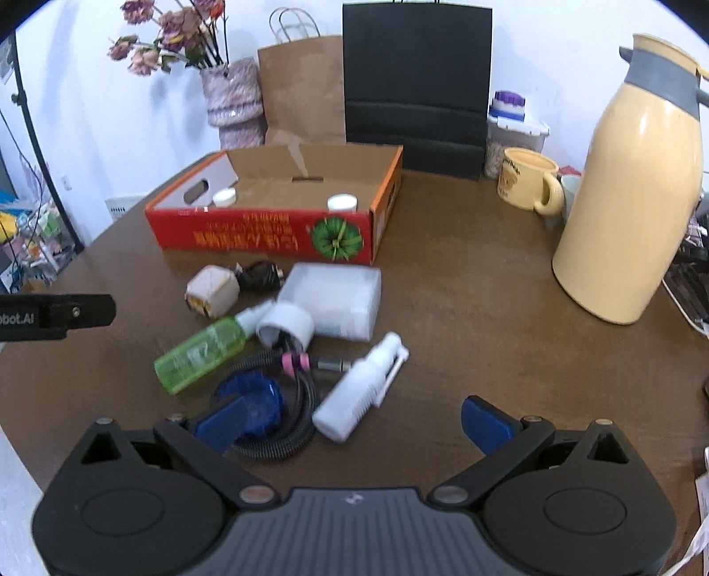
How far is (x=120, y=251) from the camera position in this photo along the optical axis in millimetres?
444

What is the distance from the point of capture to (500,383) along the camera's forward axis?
10.16 inches

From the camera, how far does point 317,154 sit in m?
0.501

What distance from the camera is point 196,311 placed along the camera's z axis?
0.332 metres

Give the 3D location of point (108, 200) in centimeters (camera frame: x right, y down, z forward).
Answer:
(-108.0, -51.9, 106.6)

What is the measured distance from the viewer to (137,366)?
0.285 m

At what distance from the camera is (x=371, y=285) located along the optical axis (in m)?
0.284

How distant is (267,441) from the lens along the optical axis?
0.738ft

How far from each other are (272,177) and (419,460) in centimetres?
52.8

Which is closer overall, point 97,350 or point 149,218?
point 97,350

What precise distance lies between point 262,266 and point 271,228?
0.044m

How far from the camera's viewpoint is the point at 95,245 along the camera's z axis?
0.474 meters

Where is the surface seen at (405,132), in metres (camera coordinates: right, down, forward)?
(0.088, -0.332, 0.512)

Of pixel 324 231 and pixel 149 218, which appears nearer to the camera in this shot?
pixel 324 231

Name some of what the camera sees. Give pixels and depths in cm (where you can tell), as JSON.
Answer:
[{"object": "beige charger block", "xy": [212, 291], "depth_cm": 30.5}, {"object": "yellow mug", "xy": [527, 181], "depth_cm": 42.5}, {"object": "clear plastic case", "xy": [337, 297]}, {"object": "green spray bottle", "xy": [203, 349], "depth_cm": 26.2}, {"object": "cream thermos jug", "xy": [629, 194]}, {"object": "brown paper bag", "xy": [301, 84], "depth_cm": 53.9}]

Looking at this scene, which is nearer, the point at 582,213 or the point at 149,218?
the point at 582,213

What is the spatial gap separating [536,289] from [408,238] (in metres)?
0.170

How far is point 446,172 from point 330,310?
41.3 cm
